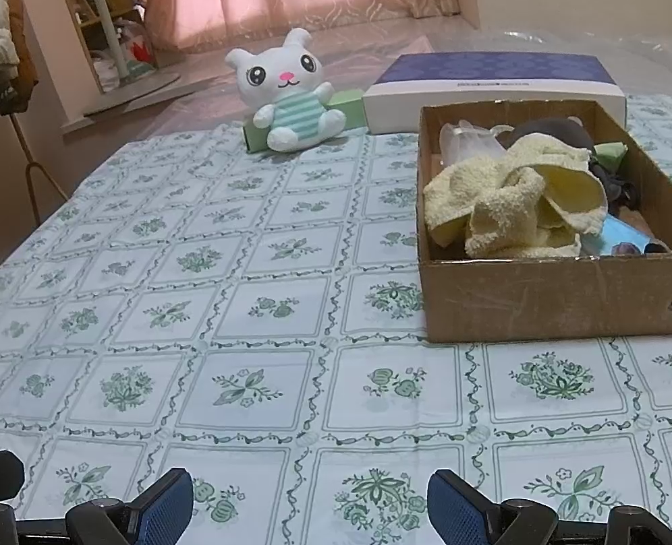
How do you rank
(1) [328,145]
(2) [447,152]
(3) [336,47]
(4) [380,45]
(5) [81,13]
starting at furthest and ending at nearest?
(5) [81,13]
(3) [336,47]
(4) [380,45]
(1) [328,145]
(2) [447,152]

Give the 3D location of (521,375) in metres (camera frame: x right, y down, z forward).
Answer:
(0.116, 0.061, 0.294)

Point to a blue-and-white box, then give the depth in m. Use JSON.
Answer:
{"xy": [494, 87], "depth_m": 0.613}

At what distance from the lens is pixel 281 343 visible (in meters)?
0.361

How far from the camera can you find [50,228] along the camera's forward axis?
0.652 meters

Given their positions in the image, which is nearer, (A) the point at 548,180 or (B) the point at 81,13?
(A) the point at 548,180

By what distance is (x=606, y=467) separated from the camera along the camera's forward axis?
8.89 inches

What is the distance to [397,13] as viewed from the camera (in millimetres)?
1980

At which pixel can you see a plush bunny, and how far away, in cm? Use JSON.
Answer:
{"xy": [291, 94], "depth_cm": 66.2}

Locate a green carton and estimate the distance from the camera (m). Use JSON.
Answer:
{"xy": [352, 109], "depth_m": 0.726}

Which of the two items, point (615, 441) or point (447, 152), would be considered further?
point (447, 152)

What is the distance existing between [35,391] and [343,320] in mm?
266

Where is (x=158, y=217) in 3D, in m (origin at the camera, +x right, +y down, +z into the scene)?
(-0.216, -0.072, 0.597)

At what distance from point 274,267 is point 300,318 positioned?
0.268 feet

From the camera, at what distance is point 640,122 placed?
594 millimetres

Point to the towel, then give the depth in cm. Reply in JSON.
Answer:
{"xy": [507, 202], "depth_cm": 33.0}

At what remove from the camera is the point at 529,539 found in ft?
0.236

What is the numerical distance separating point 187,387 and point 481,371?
20.1cm

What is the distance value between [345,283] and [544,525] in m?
0.333

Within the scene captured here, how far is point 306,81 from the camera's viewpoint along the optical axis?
2.180 ft

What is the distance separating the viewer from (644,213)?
0.405 metres
